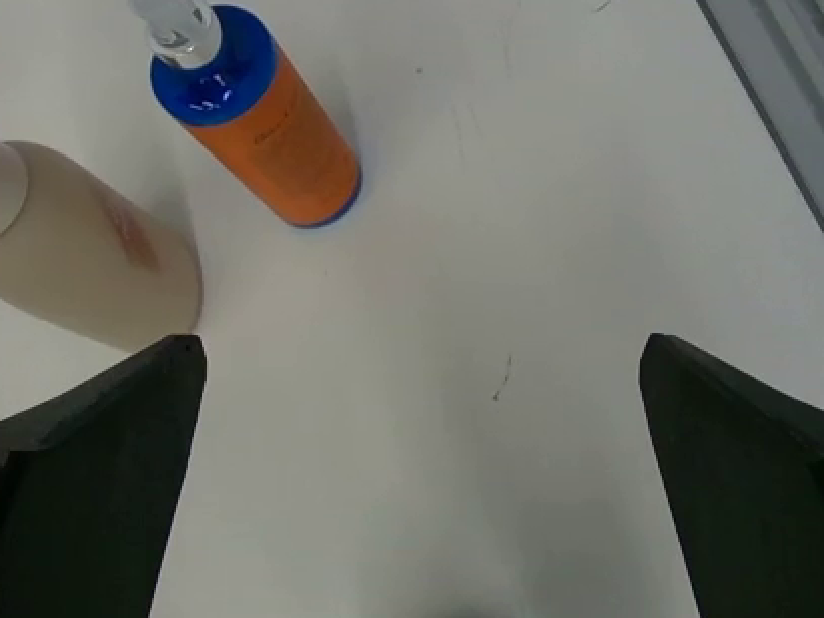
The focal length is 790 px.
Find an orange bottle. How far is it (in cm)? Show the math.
Pixel: (225, 79)
Endpoints: (197, 139), (284, 53)
Apparent size = sqrt((284 - 197)**2 + (139 - 53)**2) = 122 px
Real size ~ 5.3 cm
Depth = focal length * real size / apparent size = 790 * 5.3 / 122 = 34.3 cm
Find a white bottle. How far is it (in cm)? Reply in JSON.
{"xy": [33, 225], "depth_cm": 32.6}
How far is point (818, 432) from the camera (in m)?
0.095
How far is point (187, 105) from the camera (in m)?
0.329
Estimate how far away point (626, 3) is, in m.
0.451
